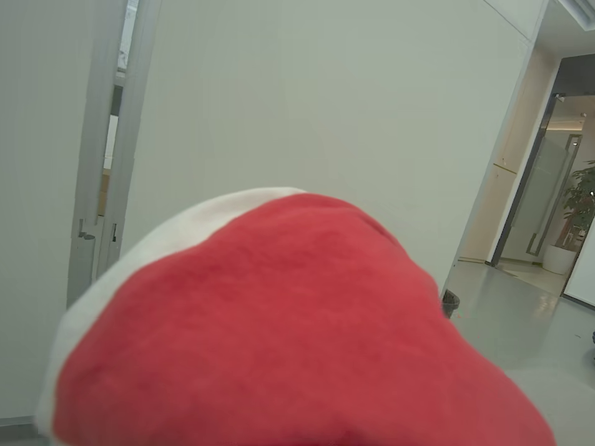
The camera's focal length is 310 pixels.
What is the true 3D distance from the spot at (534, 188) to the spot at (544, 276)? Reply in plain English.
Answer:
distance from the spot at (534, 188) to the spot at (544, 276) is roughly 110 centimetres
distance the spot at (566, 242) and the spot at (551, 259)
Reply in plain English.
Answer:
The spot at (566, 242) and the spot at (551, 259) sit about 27 centimetres from each other.
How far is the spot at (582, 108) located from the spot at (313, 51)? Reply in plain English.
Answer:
The Euclidean distance from the spot at (582, 108) to the spot at (313, 51) measures 403 centimetres.
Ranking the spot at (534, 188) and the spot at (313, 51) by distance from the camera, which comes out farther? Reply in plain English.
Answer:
Of the spot at (534, 188) and the spot at (313, 51), the more remote from the camera is the spot at (534, 188).
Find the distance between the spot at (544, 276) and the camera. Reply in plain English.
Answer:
From where the picture was taken, the spot at (544, 276) is about 347 centimetres away.
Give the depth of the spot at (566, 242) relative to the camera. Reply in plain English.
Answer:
The picture puts the spot at (566, 242) at a depth of 335 centimetres.
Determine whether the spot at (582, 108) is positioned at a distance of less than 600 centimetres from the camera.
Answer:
yes
